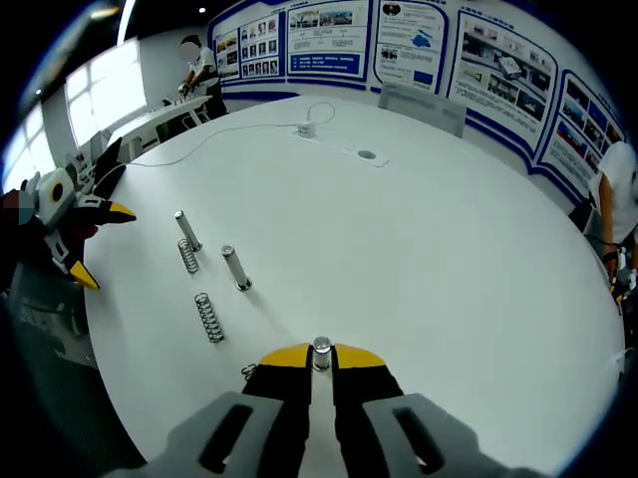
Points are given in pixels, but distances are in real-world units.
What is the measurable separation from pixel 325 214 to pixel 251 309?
0.512 feet

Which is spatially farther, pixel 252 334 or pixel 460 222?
pixel 460 222

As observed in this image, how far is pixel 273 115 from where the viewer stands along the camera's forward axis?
63.9 cm

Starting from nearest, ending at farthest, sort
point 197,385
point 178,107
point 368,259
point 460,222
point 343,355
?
point 343,355 → point 197,385 → point 368,259 → point 460,222 → point 178,107

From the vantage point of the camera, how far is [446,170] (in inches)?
16.15

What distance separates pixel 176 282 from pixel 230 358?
0.115 meters

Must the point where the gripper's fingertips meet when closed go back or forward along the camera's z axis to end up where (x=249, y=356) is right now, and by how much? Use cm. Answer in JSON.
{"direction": "forward", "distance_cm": 3.4}

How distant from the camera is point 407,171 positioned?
38.0 centimetres

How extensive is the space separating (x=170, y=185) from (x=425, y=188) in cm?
49.8

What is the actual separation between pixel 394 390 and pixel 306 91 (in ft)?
9.556

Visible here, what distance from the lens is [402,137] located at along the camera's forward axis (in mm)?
526

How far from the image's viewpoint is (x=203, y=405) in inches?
4.76

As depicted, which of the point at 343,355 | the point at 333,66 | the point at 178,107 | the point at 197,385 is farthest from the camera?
the point at 333,66

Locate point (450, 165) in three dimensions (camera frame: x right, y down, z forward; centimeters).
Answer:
(32.3, -20.4, 43.6)

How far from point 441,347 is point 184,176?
0.510 m

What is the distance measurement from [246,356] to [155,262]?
0.184 meters

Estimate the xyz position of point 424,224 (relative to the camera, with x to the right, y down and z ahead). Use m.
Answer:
(0.147, -0.031, 0.279)

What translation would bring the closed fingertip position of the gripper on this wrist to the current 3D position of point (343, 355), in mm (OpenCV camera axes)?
(5, -12, -38)

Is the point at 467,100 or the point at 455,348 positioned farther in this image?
the point at 467,100

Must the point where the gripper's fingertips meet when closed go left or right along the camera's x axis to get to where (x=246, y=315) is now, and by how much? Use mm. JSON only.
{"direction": "left", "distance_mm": 77}

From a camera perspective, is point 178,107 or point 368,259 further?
point 178,107

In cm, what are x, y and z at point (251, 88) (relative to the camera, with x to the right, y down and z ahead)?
(-116.0, -258.2, 257.5)

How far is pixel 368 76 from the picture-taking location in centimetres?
159.3

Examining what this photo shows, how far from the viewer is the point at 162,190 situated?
0.327 metres

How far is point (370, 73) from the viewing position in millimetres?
1557

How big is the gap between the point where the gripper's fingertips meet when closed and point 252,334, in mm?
85

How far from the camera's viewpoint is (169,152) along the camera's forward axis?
0.464 metres
